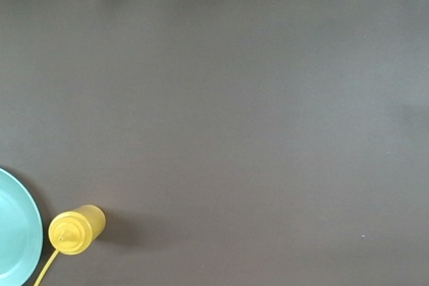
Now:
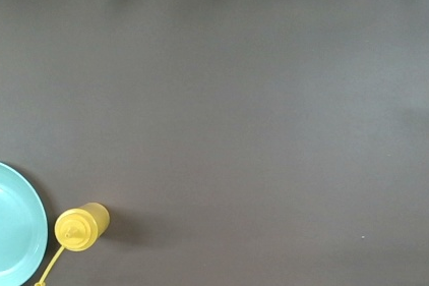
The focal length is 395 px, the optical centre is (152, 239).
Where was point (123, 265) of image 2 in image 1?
[120, 267]
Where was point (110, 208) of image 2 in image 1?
[106, 210]
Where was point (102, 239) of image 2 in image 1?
[97, 242]
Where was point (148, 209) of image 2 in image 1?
[145, 210]
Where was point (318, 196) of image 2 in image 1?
[317, 195]
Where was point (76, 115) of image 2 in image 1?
[70, 116]
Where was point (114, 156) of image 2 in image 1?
[109, 157]
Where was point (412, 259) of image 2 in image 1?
[413, 257]
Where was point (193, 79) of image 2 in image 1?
[188, 78]
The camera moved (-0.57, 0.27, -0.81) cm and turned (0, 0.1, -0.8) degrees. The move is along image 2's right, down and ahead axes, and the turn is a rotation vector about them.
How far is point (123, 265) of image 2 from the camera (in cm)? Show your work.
Same point in image 1: (120, 267)
Lens distortion: small
Without the rotation = (120, 267) rotated by (0, -0.1, 0.8) degrees = (119, 267)
Shift in x = 119 - 123 = -4 px, too small to triangulate
Depth ~ 58.4 cm
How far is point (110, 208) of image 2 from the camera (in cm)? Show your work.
Same point in image 1: (106, 210)
Lens distortion: small
Without the rotation = (106, 210) rotated by (0, -0.1, 0.8) degrees = (106, 209)
Shift in x = 106 - 110 = -4 px, too small to triangulate
Depth ~ 57.1 cm
